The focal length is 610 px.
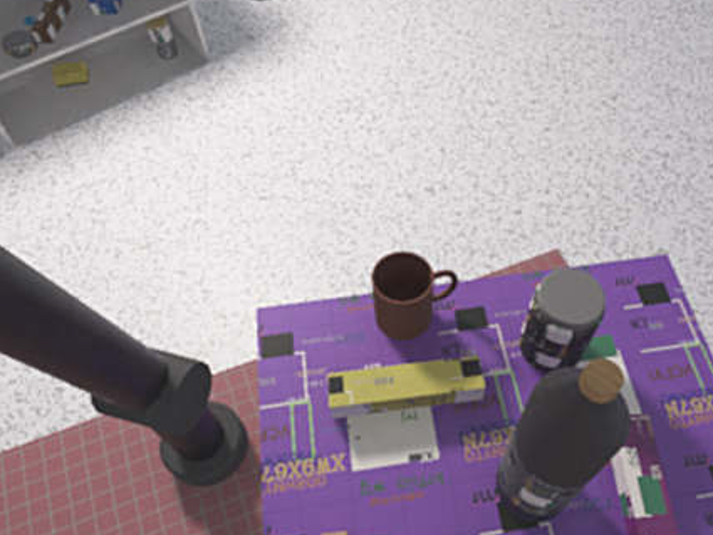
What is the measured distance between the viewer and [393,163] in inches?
74.64

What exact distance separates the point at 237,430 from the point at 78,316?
1.086 ft

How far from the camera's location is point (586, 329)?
0.67 m

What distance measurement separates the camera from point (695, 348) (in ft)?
2.52

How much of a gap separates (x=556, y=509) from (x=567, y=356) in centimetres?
18.6

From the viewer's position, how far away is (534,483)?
1.822ft

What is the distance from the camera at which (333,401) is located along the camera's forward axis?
2.394 feet

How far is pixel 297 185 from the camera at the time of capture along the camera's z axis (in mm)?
1871

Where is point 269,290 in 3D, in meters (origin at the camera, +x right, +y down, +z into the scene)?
(-0.229, 0.065, 1.667)

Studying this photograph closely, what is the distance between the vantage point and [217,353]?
1.57 metres

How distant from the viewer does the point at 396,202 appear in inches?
71.24

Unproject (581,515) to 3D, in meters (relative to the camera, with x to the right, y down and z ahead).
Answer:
(0.258, 0.286, 0.663)

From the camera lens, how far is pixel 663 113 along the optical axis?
6.385 ft

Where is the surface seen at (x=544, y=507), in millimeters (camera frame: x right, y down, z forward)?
(194, 249, 602)
